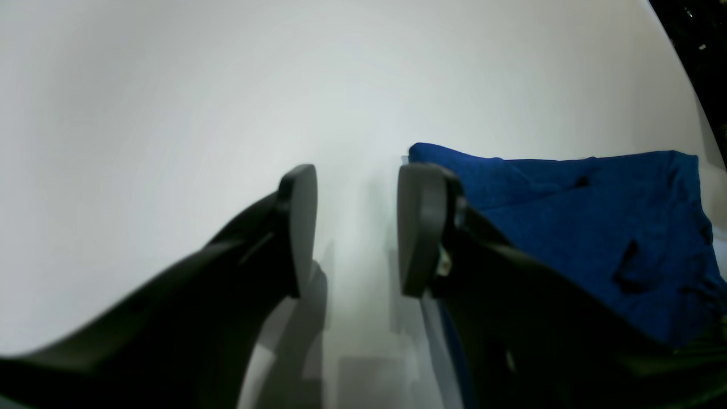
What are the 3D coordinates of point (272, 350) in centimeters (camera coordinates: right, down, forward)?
(-4.3, 6.3, 13.5)

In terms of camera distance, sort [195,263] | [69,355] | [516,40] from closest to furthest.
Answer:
[69,355], [195,263], [516,40]

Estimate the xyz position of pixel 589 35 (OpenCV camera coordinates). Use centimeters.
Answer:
(26.6, -20.9, 36.9)

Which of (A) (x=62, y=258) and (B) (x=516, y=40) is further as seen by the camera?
(B) (x=516, y=40)

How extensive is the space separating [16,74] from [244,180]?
0.10 meters

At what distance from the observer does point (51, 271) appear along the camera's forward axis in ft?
0.37

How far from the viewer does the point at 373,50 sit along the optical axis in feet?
0.70

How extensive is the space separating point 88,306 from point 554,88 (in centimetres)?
37.1

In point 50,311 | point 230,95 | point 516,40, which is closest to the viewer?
point 50,311

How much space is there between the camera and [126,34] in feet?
0.49

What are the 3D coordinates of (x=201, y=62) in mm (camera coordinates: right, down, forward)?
(-88, -76, 160)

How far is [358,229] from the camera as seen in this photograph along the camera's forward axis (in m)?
0.17

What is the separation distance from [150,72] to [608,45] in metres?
0.49

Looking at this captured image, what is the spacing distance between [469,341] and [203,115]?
0.504ft

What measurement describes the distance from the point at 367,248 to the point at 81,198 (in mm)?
126

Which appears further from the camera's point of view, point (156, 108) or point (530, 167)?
point (530, 167)

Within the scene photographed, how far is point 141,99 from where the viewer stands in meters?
0.14

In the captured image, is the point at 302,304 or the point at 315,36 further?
the point at 315,36

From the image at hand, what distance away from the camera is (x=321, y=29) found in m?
0.20

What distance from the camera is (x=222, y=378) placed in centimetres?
7.0

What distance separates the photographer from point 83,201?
12.3 cm

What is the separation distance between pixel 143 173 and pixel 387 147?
127 millimetres

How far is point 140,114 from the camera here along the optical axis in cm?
14.1
